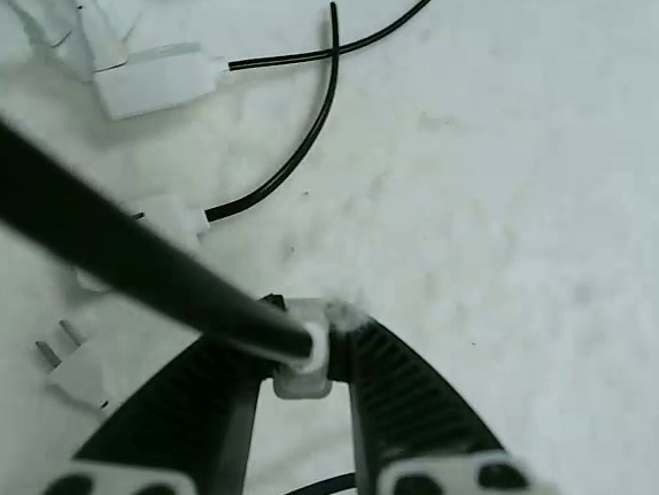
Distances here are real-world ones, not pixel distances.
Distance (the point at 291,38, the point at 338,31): 2.3 centimeters
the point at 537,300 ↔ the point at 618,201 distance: 5.7 centimeters
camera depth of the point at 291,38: 25.1 centimeters
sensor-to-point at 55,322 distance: 22.0 centimeters
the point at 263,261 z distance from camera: 22.2 centimeters
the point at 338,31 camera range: 24.8 centimeters
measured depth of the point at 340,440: 20.2 centimeters
